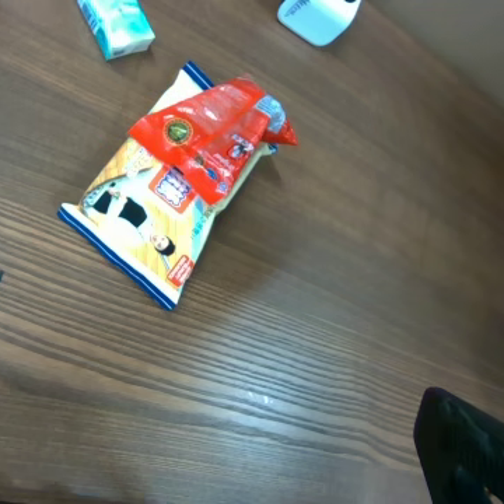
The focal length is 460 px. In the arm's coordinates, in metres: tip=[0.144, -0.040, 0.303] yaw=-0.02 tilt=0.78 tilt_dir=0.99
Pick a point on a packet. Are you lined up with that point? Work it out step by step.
Packet: at (140, 214)
Spot straight below the gripper: (6, 353)
Offset right in the image ~ 0.101 m
Offset up in the image ~ 0.124 m
Image right, in the arm's axes = (cos(yaw), sin(yaw)) = (cos(-0.02), sin(-0.02)) = (1.000, -0.020)
Image up, in the arm's axes = (-sin(yaw), cos(yaw)) = (0.020, 1.000)
Move = offset right * image right + offset up * image up = 0.101 * (1.000, -0.020) + 0.124 * (0.020, 1.000) = (0.103, 0.122) m
New position = tip + move = (0.144, -0.040) + (0.103, 0.122) = (0.247, 0.082) m
Distance to move = sqrt(0.103**2 + 0.122**2) = 0.160 m
Lined up (within 0.02 m)? 0.160 >= 0.02, so no
